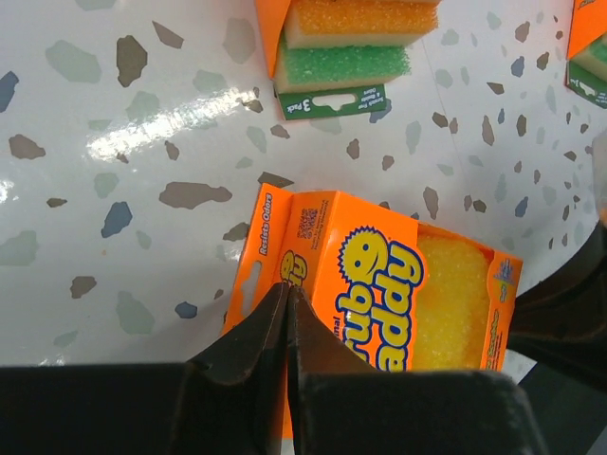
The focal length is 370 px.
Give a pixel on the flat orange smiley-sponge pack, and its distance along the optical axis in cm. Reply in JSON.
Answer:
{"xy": [379, 285], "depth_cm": 15.9}

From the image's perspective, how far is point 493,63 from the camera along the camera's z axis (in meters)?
0.252

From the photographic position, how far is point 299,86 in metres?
0.169

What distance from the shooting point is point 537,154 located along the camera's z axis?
0.920 feet

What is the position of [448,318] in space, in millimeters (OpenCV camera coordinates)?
(69, 44, 184)

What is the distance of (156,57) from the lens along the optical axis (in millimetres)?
153

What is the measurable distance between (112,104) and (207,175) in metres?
0.046

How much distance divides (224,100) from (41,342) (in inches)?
4.86

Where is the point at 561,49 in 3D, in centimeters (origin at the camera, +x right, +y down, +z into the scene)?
(19.9, -14.3, 28.9)

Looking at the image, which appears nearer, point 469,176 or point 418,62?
point 418,62

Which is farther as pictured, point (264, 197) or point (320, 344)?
point (264, 197)

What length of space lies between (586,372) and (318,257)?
168mm

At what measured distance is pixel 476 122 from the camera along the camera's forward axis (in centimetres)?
24.7

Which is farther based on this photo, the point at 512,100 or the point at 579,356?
the point at 512,100

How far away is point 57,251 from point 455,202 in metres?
0.219

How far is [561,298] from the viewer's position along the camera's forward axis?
0.183 m

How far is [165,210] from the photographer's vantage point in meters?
0.158

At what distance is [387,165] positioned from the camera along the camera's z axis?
0.699 feet
